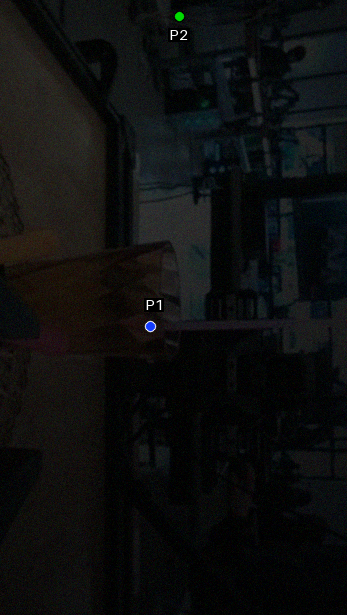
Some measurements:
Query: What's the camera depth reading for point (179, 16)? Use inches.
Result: 184.6 inches.
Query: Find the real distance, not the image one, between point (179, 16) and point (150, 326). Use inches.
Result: 194.3 inches.
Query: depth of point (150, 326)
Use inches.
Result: 15.1 inches.
